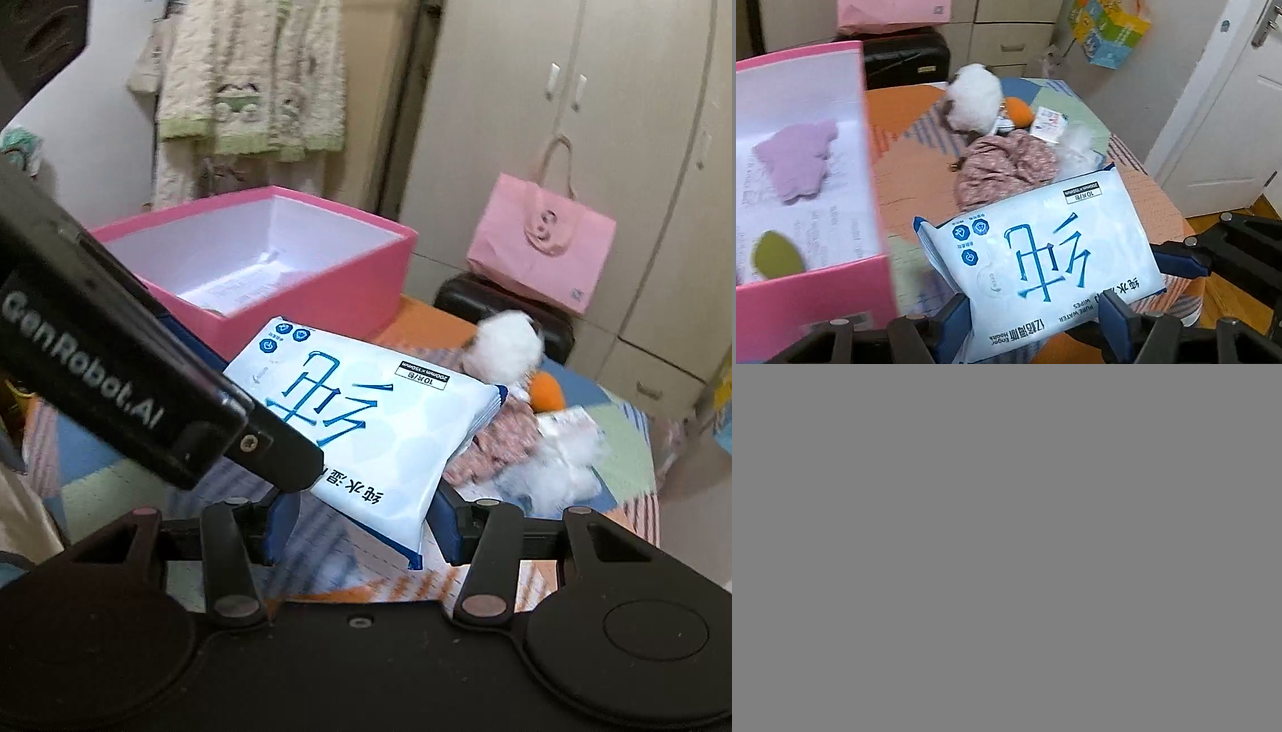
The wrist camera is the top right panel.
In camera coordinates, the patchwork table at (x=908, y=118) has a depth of 40.6 centimetres.
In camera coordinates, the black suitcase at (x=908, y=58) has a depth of 80.4 centimetres.
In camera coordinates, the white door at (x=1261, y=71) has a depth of 80.8 centimetres.
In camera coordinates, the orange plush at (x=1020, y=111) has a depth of 41.1 centimetres.
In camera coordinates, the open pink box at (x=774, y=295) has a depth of 13.5 centimetres.
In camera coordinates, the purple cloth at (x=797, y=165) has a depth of 29.0 centimetres.
